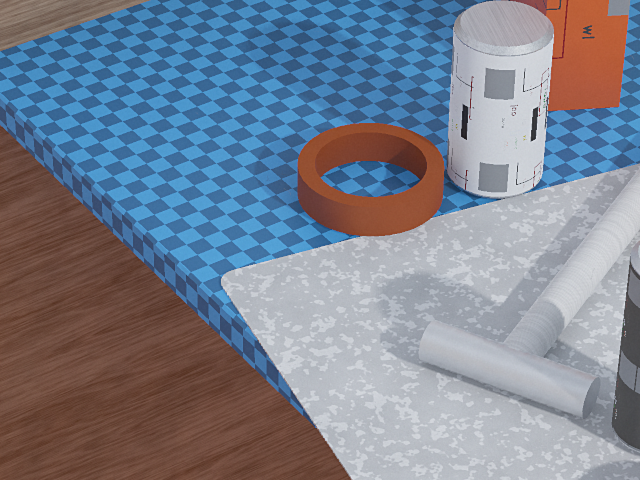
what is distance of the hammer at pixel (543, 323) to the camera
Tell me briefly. It's 4.9 feet away.
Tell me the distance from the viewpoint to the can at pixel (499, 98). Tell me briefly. 5.2 feet.
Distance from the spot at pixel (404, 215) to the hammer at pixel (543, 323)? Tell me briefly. Estimated: 0.5 feet.
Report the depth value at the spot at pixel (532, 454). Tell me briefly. The camera is 4.7 feet from the spot at pixel (532, 454).
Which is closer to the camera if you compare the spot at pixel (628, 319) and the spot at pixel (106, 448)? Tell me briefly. That's the spot at pixel (628, 319).
